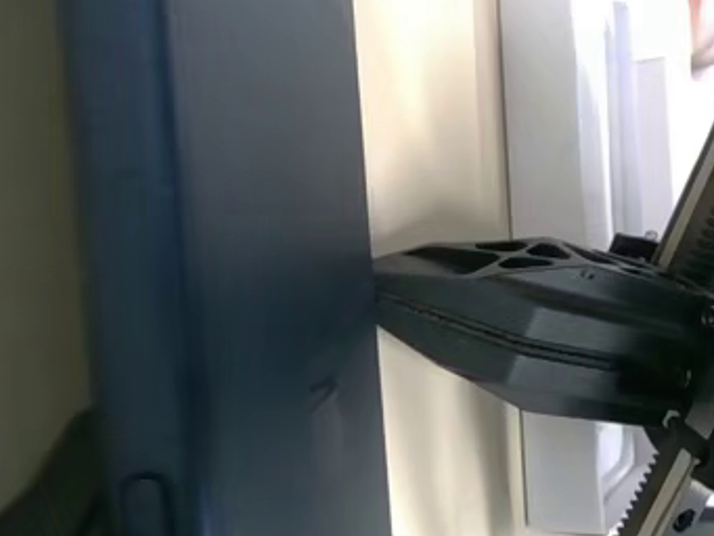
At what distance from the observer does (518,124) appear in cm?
22.6

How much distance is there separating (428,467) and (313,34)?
9.5 cm

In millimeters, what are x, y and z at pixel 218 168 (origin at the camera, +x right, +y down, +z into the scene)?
(-12, -9, 75)

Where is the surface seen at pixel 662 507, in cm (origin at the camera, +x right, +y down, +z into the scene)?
(6.4, 5.0, 16.4)

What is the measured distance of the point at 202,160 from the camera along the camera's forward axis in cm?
7.2

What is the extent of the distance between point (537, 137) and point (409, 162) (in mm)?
69

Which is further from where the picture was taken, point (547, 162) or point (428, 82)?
point (547, 162)

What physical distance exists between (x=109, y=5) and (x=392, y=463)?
4.19 inches

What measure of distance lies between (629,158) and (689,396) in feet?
0.55

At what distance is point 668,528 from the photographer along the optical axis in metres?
0.17

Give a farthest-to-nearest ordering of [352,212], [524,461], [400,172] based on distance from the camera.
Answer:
[524,461], [400,172], [352,212]

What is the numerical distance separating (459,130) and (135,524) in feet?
0.48

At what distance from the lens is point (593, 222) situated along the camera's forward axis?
222 millimetres

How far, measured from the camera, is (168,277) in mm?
67

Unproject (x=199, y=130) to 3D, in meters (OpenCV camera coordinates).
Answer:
(-0.013, -0.011, 0.072)

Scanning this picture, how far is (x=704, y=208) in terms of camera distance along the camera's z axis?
0.17 metres

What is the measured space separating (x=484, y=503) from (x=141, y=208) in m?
0.15

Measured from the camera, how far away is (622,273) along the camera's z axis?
0.15 m

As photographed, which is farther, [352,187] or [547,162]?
[547,162]

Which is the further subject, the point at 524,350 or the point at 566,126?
the point at 566,126

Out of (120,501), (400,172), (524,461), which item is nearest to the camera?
(120,501)

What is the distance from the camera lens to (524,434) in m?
0.22

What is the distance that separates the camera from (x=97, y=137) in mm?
67
